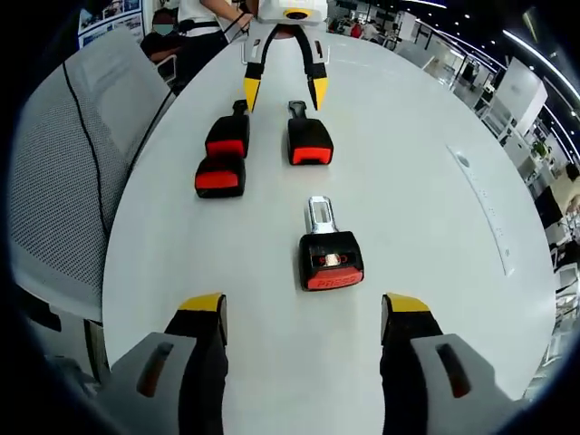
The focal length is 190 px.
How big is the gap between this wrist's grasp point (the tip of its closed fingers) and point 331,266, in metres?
0.036

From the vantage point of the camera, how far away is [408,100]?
373mm

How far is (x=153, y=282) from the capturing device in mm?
140

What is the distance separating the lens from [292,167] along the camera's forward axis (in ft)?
0.737

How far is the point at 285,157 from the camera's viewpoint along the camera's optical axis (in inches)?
9.13

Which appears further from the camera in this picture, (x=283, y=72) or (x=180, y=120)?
(x=283, y=72)

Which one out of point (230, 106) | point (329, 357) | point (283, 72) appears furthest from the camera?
point (283, 72)

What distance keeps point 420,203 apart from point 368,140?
4.87 inches

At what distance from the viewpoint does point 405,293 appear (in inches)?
6.31

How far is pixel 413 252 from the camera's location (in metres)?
0.184

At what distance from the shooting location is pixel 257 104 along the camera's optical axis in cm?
29.5

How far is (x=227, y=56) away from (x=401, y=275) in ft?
2.597

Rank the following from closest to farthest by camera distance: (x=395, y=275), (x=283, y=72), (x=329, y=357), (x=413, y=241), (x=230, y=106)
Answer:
1. (x=329, y=357)
2. (x=395, y=275)
3. (x=413, y=241)
4. (x=230, y=106)
5. (x=283, y=72)

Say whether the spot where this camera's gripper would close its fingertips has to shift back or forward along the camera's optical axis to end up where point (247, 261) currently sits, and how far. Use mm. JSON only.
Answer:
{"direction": "forward", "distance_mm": 39}

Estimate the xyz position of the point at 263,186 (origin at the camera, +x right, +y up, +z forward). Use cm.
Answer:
(-3.6, 3.2, 20.7)

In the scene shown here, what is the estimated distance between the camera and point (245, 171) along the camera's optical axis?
199mm

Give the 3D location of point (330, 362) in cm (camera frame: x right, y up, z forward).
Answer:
(2.9, -12.4, 12.5)

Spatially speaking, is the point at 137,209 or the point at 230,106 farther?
the point at 230,106

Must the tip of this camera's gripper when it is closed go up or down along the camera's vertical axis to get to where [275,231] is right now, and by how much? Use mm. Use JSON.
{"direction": "up", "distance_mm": 47}

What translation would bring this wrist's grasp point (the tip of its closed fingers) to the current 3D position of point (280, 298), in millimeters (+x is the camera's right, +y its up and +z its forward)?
(-17, -8, 26)

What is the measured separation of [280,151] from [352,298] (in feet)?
0.623

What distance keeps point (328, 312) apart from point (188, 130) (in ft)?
1.026

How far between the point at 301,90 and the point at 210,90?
20.1cm

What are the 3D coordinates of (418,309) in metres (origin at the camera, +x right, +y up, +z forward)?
(0.062, -0.048, 0.074)

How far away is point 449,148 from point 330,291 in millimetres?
413

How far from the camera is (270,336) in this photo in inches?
5.26

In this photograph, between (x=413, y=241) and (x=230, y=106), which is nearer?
(x=413, y=241)
